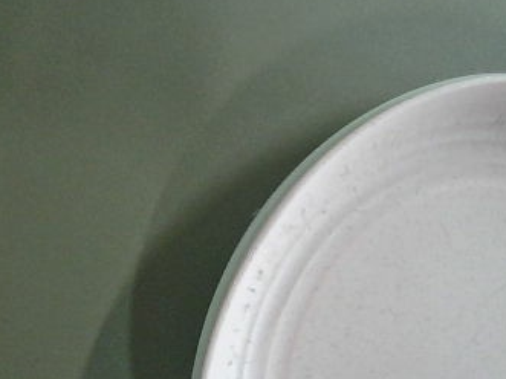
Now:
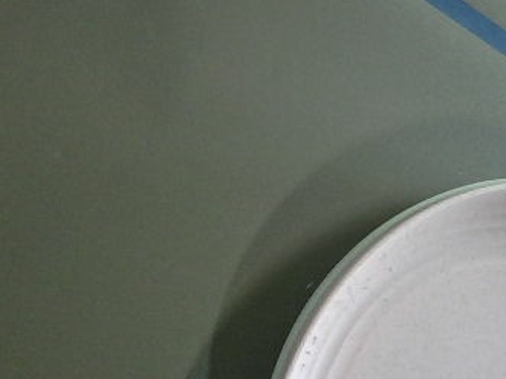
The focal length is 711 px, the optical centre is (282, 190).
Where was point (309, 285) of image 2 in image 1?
[255, 211]
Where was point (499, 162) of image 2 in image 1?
[484, 66]
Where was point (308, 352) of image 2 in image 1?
[252, 289]
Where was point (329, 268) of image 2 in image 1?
[279, 190]
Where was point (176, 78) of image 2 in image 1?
out of view
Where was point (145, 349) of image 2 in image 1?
[47, 290]
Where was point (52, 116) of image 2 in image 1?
out of view
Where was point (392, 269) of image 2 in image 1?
[356, 188]
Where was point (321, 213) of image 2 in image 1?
[269, 122]
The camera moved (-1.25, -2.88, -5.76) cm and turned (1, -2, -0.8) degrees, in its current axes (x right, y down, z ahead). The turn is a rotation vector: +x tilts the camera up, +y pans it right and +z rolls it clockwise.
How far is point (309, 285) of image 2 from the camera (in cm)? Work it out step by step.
Match in image 1: (255, 211)
Lens distortion: small
Without the rotation = (255, 211) rotated by (-1, 2, 0.8) degrees = (279, 223)
Parallax in y = 223 - 285 = -62 px
Pixels from centre = 223 - 190 = 33 px
Depth = (focal length * move down - pixels from centre * move ahead) / parallax = (711 * (-2.88) - 33 * (-5.76)) / (-62) = (-2047.68 - (-190.08)) / (-62) = -1857.6 / (-62) = 30.0 cm
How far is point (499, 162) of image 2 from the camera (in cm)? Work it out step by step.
Match in image 1: (484, 66)
Lens distortion: small
Without the rotation = (484, 66) rotated by (-1, 2, 0.8) degrees = (512, 81)
Parallax in y = 81 - 162 = -81 px
Pixels from centre = 81 - 190 = -109 px
Depth = (focal length * move down - pixels from centre * move ahead) / parallax = (711 * (-2.88) - (-109) * (-5.76)) / (-81) = (-2047.68 - 627.84) / (-81) = -2675.52 / (-81) = 33.0 cm
